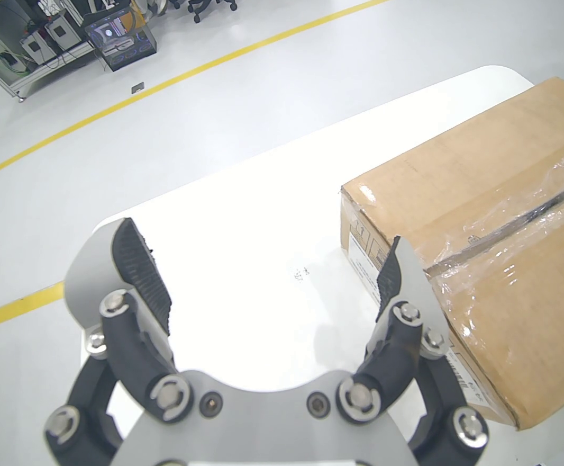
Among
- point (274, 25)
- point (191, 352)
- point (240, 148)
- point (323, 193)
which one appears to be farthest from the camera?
point (274, 25)

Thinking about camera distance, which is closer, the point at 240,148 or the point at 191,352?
the point at 191,352

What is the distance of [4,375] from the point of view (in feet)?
3.507

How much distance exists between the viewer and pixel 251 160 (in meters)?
0.526

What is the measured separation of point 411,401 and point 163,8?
377.1 cm

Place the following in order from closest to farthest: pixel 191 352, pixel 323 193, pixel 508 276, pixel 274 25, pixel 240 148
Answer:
1. pixel 508 276
2. pixel 191 352
3. pixel 323 193
4. pixel 240 148
5. pixel 274 25

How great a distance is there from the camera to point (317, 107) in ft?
4.781

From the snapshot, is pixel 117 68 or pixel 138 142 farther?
pixel 117 68

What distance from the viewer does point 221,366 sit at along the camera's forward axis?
0.368 metres

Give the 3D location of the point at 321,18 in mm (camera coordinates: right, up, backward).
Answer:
(319, 1687, -1906)

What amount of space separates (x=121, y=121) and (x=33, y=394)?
1748mm

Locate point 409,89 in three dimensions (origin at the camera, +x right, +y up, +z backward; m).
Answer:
(0.713, 0.796, -1.392)

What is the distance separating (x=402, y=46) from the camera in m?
1.576

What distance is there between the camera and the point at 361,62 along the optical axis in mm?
1575

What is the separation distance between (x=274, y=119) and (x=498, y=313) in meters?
1.489

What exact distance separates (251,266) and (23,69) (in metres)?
3.534

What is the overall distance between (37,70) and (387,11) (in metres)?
3.264

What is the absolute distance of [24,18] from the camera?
207.3 centimetres

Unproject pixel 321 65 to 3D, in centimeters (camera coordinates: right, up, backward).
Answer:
(26.5, 110.1, -163.1)

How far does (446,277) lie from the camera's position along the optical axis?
0.706 feet

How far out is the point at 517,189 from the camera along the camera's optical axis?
23.5 cm

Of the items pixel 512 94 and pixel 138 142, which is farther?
pixel 138 142

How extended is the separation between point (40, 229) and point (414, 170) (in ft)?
6.646
